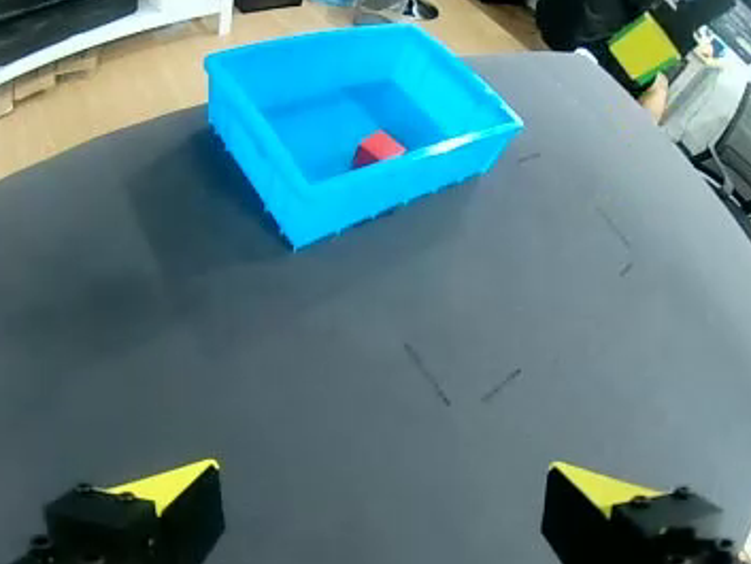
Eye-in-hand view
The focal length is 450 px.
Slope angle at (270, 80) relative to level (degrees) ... 85
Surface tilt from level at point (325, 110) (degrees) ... 4
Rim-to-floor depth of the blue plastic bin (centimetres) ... 7
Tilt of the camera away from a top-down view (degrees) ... 34
